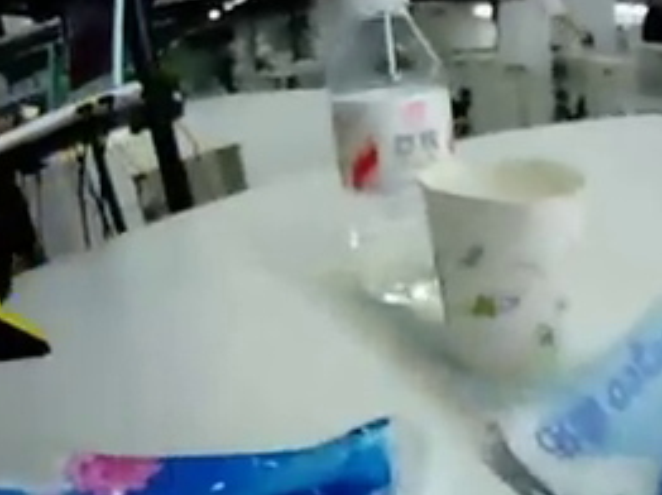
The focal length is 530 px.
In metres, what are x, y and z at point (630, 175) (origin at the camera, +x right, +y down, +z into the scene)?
(0.297, -0.086, 0.479)

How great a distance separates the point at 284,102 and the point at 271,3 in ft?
12.84

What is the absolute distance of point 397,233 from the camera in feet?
0.88

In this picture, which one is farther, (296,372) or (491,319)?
(296,372)

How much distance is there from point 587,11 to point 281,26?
3.08 meters

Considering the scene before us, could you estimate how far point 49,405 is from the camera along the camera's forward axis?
0.25 meters

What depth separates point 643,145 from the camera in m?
0.60

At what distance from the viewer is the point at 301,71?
5544mm

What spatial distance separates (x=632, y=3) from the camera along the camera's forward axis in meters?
4.32

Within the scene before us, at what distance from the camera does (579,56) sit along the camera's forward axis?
3.05 m

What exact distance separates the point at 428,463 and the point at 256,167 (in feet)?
6.07

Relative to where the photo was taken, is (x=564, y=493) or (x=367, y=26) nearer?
(x=564, y=493)

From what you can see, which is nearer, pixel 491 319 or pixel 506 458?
pixel 506 458

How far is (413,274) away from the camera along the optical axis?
0.28m

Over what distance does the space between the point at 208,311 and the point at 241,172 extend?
65.13 inches

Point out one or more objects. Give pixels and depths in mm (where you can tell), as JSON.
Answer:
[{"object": "paper cup", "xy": [506, 253], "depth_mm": 183}, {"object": "water bottle", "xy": [387, 165]}]

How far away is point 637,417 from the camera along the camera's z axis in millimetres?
157

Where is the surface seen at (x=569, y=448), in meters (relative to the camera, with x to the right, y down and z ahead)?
(0.078, 0.063, 0.152)
